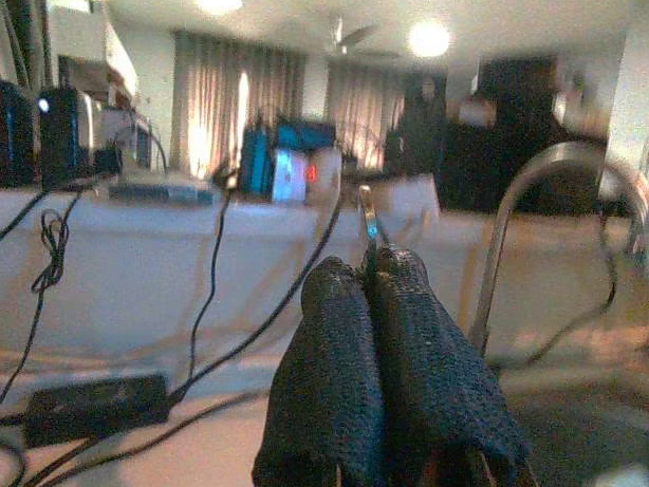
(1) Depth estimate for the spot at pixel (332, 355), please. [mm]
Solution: The depth of the spot at pixel (332, 355) is 64 millimeters.
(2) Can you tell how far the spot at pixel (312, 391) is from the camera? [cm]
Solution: The spot at pixel (312, 391) appears at a camera distance of 6 centimeters.
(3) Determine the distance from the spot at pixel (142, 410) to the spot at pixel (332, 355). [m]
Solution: Straight-line distance, the spot at pixel (142, 410) to the spot at pixel (332, 355): 0.45 meters.
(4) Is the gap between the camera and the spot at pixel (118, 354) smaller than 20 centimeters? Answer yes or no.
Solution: No
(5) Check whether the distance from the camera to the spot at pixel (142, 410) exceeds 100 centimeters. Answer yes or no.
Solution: No
